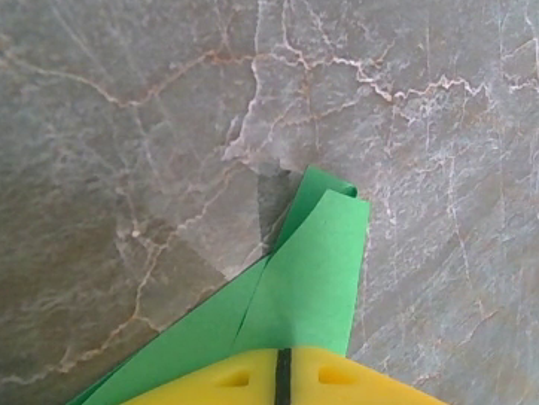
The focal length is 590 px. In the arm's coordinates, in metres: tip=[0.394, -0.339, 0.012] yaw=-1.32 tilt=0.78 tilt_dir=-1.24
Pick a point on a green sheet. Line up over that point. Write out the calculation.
Green sheet: at (295, 298)
Where the gripper would land: (272, 370)
Offset right in the image ≈ 0.003 m
Offset up in the image ≈ 0.015 m
Image right, in the arm's axes = (cos(yaw), sin(yaw)) = (cos(-1.32), sin(-1.32)) = (0.248, -0.969)
Image up, in the arm's axes = (-sin(yaw), cos(yaw)) = (0.969, 0.248)
Move = offset right × image right + offset up × image up = 0.003 × (0.248, -0.969) + 0.015 × (0.969, 0.248) = (0.015, 0.001) m
New position = tip + move = (0.394, -0.339) + (0.015, 0.001) = (0.409, -0.338) m
Length of the move = √(0.015² + 0.001²) = 0.015 m
Lined up already (within 0.02 m)? 0.015 < 0.02, so yes
